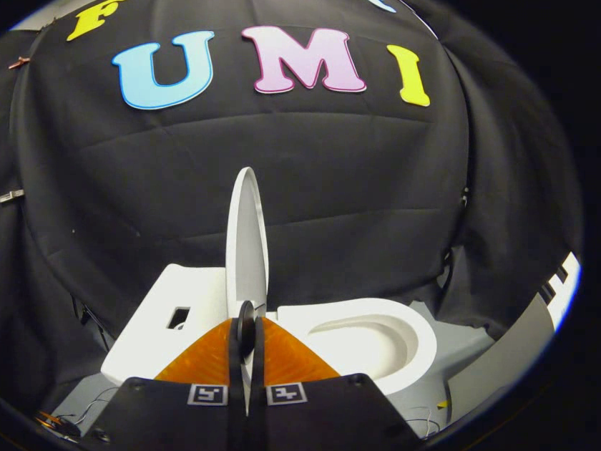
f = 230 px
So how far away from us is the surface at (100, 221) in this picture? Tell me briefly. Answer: Around 59.3 centimetres.
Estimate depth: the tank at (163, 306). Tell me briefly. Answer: It's about 38.6 centimetres away.
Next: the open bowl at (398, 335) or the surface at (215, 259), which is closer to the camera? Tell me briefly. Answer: The open bowl at (398, 335).
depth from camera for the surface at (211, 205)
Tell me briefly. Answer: Estimated at 67.7 centimetres.
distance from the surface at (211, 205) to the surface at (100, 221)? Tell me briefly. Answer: Around 44.0 centimetres.
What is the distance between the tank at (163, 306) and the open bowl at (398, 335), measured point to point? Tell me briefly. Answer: It's about 63.4 centimetres.
